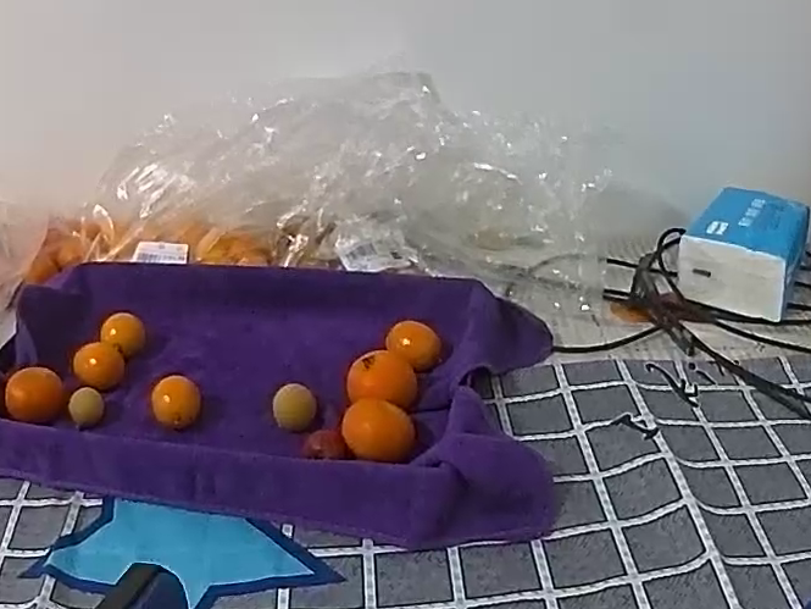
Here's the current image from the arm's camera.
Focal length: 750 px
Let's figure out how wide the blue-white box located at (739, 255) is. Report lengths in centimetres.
9.5 centimetres.
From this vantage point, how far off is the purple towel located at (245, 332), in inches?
20.4 inches.
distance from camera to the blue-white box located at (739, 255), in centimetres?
55.8 centimetres.
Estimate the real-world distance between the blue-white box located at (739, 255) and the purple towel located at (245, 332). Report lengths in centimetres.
37.4 centimetres.
